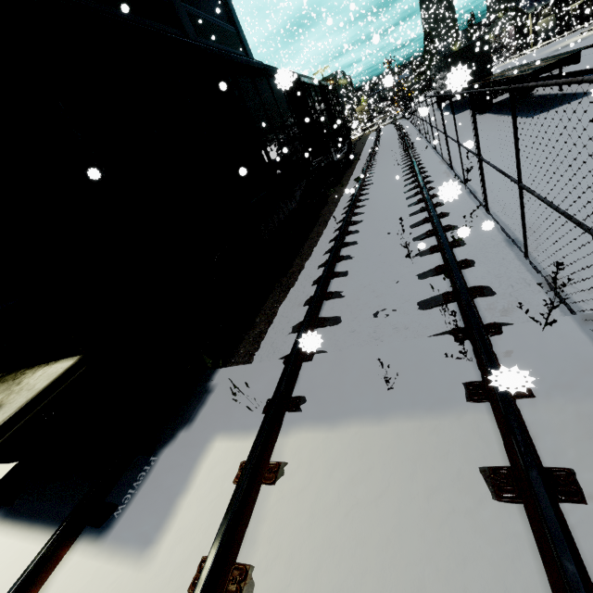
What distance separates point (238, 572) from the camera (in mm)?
2086

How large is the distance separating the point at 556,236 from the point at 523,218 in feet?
3.12

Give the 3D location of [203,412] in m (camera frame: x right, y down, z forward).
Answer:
(-1.19, 1.49, 3.80)

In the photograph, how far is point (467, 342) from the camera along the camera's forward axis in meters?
3.02

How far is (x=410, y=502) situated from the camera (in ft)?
6.72

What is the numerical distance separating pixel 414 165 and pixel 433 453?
10.4 metres

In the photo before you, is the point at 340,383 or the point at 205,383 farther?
the point at 205,383

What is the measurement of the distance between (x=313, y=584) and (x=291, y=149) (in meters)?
10.7

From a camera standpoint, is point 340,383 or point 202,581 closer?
point 202,581

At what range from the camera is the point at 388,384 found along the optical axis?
2.98 m

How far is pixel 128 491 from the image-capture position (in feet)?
10.5

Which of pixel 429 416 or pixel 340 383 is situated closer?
pixel 429 416

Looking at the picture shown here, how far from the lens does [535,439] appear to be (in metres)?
2.05

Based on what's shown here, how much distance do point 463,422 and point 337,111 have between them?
22.4 metres

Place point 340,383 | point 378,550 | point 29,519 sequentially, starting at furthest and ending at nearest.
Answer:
1. point 29,519
2. point 340,383
3. point 378,550

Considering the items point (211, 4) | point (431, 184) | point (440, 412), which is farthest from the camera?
point (211, 4)

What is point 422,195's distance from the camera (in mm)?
7648

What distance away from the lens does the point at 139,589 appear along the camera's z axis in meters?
2.29

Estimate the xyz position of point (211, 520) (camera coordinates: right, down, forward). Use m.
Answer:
(-0.72, 1.91, 2.54)

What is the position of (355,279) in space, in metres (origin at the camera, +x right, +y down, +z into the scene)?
(1.06, -0.31, 5.35)

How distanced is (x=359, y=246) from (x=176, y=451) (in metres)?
5.13

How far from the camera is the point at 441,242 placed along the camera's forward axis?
4.73m

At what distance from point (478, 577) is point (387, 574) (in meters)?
0.49
